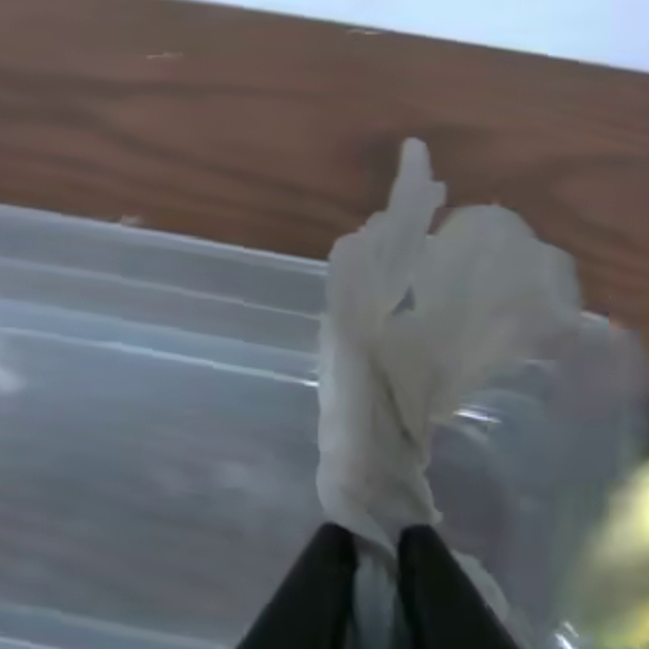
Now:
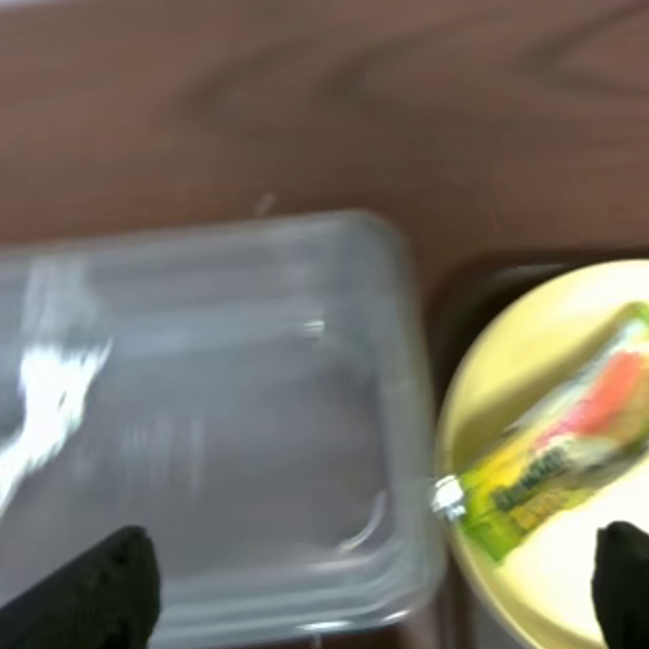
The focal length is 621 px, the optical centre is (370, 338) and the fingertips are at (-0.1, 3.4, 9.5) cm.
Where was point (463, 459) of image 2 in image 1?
[599, 610]
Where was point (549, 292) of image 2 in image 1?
out of view
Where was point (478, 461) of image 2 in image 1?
[617, 618]
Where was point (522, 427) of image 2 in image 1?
out of view
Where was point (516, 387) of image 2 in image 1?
out of view
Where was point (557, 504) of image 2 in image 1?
out of view
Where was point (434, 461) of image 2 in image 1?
[560, 602]
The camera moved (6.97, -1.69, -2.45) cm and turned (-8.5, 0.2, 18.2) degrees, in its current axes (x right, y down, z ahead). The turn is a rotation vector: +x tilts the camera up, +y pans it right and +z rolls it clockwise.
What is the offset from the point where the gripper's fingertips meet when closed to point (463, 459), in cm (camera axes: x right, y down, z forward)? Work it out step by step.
Same point in image 1: (599, 610)
Lens distortion: small
With the camera's turn undone = (599, 610) rotated by (8.5, -0.2, -18.2) degrees = (643, 428)
Shift in x = 643 - 463 = 180 px
Pixels from centre = 643 - 370 = 273 px
Depth = (focal length · move right - pixels from centre · move ahead) / shift = (621 · 6.97 - 273 · (-2.45)) / 180 = (4328.37 - (-668.85)) / 180 = 4997.22 / 180 = 27.8 cm
Right of the camera = (x - centre x) · depth / focal length = (463 - 370) · 27.8 / 621 = 4.2 cm
Down from the camera = (y - centre y) · depth / focal length = (459 - 338) · 27.8 / 621 = 5.4 cm
From the fingertips = (right, down, depth) - fingertips = (4.2, 5.4, 27.8) - (-0.1, 3.4, 9.5) = (4.3, 2.0, 18.3) cm
Would the fingertips close on that exact spot? no
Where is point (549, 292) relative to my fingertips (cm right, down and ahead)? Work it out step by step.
Same point in image 1: out of view, so can't triangulate
Depth by eye ≈ 28.3 cm
Right of the camera = (x - centre x) · depth / focal length = (549 - 370) · 28.3 / 621 = 8.2 cm
Down from the camera = (y - centre y) · depth / focal length = (292 - 338) · 28.3 / 621 = -2.1 cm
From the fingertips = (right, down, depth) - fingertips = (8.2, -2.1, 28.3) - (-0.1, 3.4, 9.5) = (8.3, -5.5, 18.8) cm
Would the fingertips close on that exact spot? no
